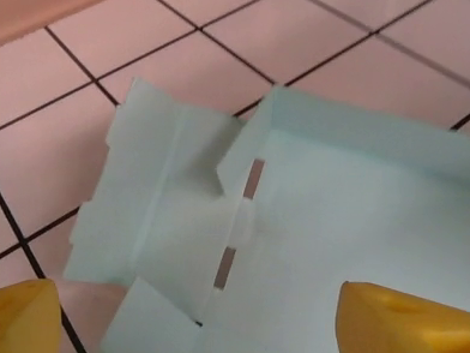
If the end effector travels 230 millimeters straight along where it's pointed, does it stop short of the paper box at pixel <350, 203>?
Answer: no
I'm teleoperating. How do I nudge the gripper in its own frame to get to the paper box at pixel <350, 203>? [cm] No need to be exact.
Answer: It's 8 centimeters to the right, 6 centimeters down and 13 centimeters forward.
